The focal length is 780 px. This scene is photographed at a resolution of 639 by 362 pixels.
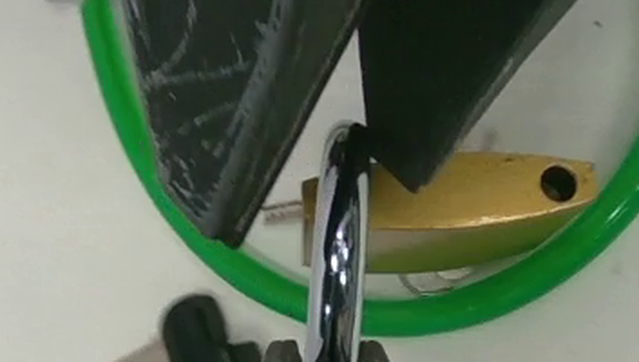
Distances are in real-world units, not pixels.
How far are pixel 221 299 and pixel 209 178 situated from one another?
0.19m

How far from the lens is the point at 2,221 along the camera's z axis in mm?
349

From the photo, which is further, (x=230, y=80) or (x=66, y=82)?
(x=66, y=82)

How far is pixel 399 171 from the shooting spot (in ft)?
0.45

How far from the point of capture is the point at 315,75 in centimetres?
8.8

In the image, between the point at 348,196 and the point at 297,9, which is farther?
the point at 348,196

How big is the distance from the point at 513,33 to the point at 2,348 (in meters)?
0.29

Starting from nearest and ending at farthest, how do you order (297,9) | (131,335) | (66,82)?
(297,9) → (131,335) → (66,82)

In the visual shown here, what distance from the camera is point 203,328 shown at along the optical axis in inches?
10.90

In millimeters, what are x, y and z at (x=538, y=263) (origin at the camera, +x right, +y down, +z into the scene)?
(62, 23, 218)

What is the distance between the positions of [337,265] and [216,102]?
36mm

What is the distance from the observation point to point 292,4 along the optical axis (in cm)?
8.1

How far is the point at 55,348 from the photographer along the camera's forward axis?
32.4cm

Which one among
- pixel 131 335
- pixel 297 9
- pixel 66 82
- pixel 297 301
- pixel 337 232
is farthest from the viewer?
pixel 66 82

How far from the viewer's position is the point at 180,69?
9.5cm

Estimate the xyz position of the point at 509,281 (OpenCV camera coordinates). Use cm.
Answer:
(5.5, 2.9, 22.1)

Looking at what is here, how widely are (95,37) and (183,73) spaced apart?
0.764ft

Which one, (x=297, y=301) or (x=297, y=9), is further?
(x=297, y=301)

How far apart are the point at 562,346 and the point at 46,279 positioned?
217 mm

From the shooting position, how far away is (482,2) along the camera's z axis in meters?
0.12

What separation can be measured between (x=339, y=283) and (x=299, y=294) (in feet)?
0.47

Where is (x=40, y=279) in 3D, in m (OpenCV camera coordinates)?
(-0.118, 0.042, 0.333)

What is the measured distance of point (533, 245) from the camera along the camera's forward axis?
186mm
